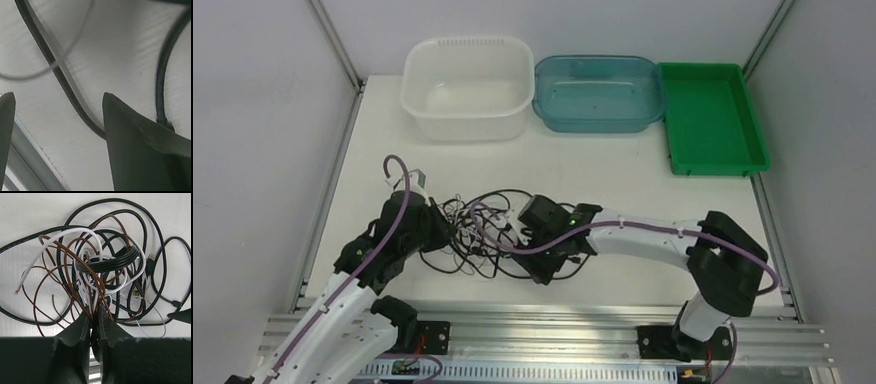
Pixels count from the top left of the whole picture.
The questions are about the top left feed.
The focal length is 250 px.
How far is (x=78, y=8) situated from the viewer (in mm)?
162

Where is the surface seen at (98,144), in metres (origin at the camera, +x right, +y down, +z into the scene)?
(0.003, 0.041, 0.226)

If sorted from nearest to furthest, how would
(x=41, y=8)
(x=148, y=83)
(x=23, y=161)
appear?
(x=41, y=8), (x=148, y=83), (x=23, y=161)

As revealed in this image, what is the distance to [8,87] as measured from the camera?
196 millimetres

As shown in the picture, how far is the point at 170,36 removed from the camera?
170 mm

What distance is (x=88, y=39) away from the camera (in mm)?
174

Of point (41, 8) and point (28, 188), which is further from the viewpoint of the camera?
point (28, 188)

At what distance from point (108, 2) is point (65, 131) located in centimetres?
11.2

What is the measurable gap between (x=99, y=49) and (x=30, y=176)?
0.497 feet

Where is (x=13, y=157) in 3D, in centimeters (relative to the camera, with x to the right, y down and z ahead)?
(-7.7, 5.9, 24.0)

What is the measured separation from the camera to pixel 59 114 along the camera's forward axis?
0.210 m

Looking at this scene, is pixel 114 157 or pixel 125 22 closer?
pixel 114 157

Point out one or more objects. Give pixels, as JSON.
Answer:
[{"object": "dark cable", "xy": [42, 44]}]

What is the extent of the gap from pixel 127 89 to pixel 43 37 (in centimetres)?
7.3

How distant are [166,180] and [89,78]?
0.421ft

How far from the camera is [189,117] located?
20.8 cm

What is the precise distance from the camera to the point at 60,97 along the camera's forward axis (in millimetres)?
200

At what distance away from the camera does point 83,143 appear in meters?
0.226
